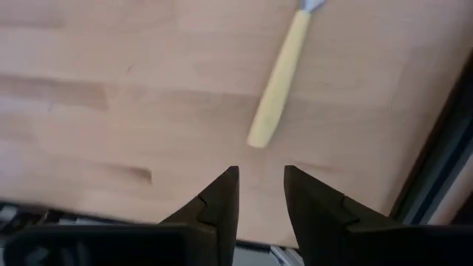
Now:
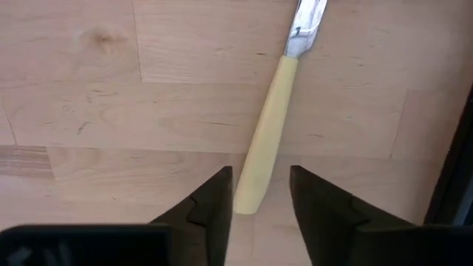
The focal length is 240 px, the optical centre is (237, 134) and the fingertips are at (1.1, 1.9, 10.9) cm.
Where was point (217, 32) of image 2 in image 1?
out of view
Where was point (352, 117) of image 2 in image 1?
[357, 69]
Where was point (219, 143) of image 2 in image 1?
[240, 86]
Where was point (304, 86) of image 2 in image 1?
[316, 38]
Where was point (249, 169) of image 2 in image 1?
[262, 110]
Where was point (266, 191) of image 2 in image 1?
[275, 131]
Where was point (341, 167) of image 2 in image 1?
[344, 114]
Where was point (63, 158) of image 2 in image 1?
[116, 93]
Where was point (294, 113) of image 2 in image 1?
[305, 63]
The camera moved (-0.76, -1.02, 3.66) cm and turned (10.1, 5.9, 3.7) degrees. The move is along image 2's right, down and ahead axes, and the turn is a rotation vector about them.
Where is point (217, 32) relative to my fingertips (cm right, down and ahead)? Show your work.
In image 1: out of view, so can't triangulate
Depth by eye ≈ 14.7 cm
Right of the camera = (x − centre x) × depth / focal length = (217 − 237) × 14.7 / 240 = -1.2 cm
Down from the camera = (y − centre y) × depth / focal length = (32 − 134) × 14.7 / 240 = -6.2 cm
From the fingertips = (right, down, depth) − fingertips = (-1.2, -6.2, 14.7) − (1.1, 1.9, 10.9) = (-2.3, -8.1, 3.8) cm
Between the fingers? no
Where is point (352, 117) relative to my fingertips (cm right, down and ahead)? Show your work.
In image 1: (357, 69)
Lens distortion: small
Corrected for the turn = (357, 69) rotated by (-10.1, -5.9, -3.7) degrees = (321, 108)
Disparity in x = 321 − 352 = -31 px
Pixels from centre = 321 − 237 = 84 px
Depth = (focal length × move right − pixels from centre × move ahead) / disparity = (240 × (-0.76) − 84 × 3.66) / (-31) = (-182.4 − 307.44) / (-31) = -489.84 / (-31) = 15.8 cm
Right of the camera ≈ 7.7 cm
Down from the camera ≈ -1.2 cm
From the fingertips = (right, down, depth) − fingertips = (7.7, -1.2, 15.8) − (1.1, 1.9, 10.9) = (6.6, -3.1, 4.9) cm
Between the fingers? no
